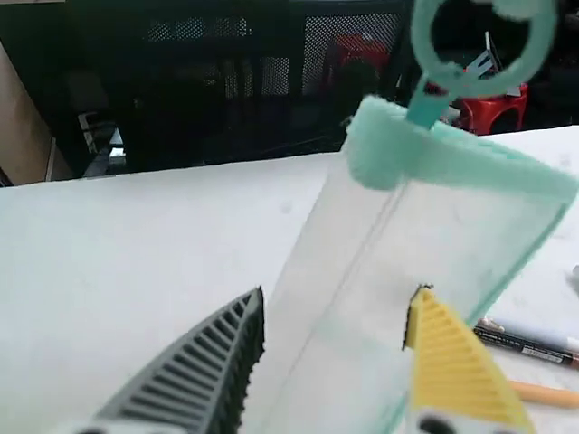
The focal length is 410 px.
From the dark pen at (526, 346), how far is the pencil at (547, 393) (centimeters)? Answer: ~3.9 cm
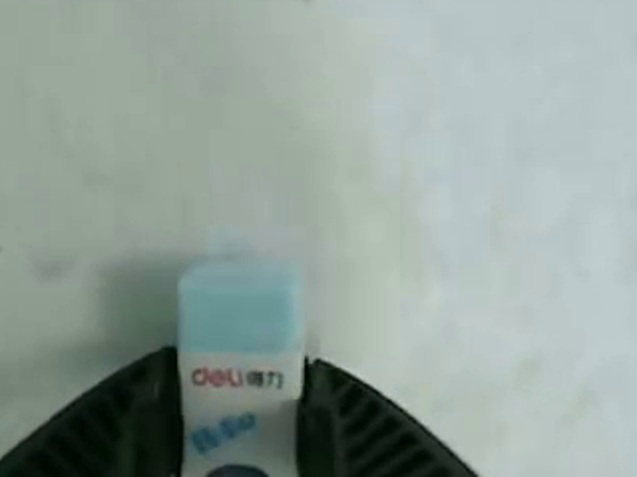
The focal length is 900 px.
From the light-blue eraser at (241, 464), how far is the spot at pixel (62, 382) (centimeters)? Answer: ~4.1 cm
